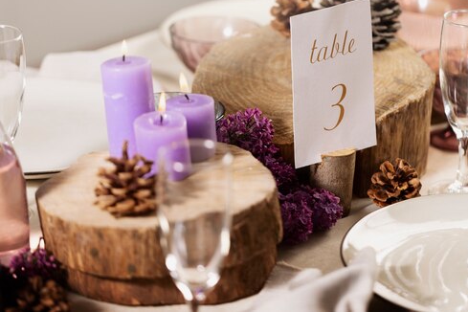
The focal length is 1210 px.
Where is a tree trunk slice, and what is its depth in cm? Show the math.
Position in the image: (140, 243)
Edges: (44, 235), (281, 235)
Apparent size = 281 - 44 = 237 px
True size: about 20.3 cm
Distance from the camera = focal length * true size / apparent size = 1210 * 20.3 / 237 = 103.6 cm
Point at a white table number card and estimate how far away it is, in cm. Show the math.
Position in the image: (333, 80)
Edges: (320, 161), (337, 6)
Apparent size = sqrt((337 - 320)^2 + (161 - 6)^2) = 156 px
True size: about 15.1 cm
Distance from the camera = focal length * true size / apparent size = 1210 * 15.1 / 156 = 117.1 cm
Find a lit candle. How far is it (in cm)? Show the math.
Position in the image: (125, 97)
Edges: (119, 155), (125, 43)
Apparent size = sqrt((125 - 119)^2 + (155 - 43)^2) = 112 px
True size: about 10.3 cm
Distance from the camera = focal length * true size / apparent size = 1210 * 10.3 / 112 = 111.3 cm
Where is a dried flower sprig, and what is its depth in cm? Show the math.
Position in the image: (290, 189)
Edges: (234, 114), (323, 230)
Apparent size = sqrt((323 - 234)^2 + (230 - 114)^2) = 146 px
True size: about 14.1 cm
Distance from the camera = focal length * true size / apparent size = 1210 * 14.1 / 146 = 116.9 cm
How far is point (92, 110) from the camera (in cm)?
137.4
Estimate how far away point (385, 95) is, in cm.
127.9
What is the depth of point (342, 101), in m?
1.183
